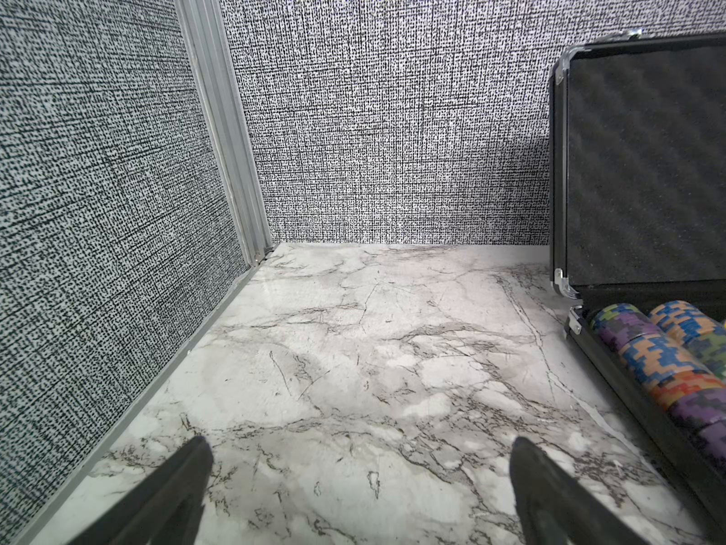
how far do my fingers have to go to hit the open case at (662, 165), each way
I need it in cm. Round it.

right 27 cm, up 5 cm, forward 21 cm

